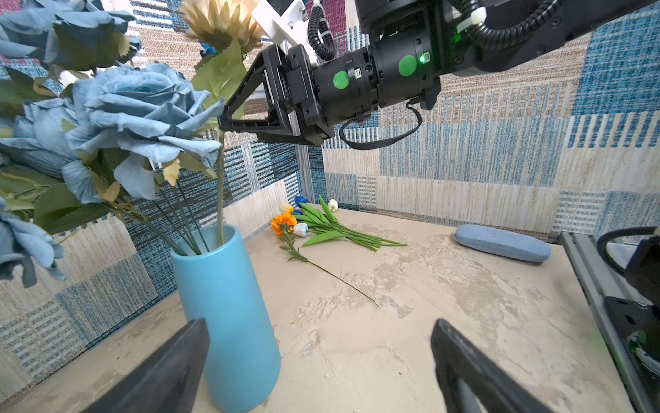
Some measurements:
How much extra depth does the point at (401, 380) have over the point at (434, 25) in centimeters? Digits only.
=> 11.3
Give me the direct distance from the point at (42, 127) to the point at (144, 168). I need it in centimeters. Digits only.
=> 6.8
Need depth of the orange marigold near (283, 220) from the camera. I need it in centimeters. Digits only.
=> 67.5
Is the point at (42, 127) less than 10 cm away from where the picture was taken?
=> No.
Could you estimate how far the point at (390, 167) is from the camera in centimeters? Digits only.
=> 71.9
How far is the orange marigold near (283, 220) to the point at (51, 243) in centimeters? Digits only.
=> 53.9
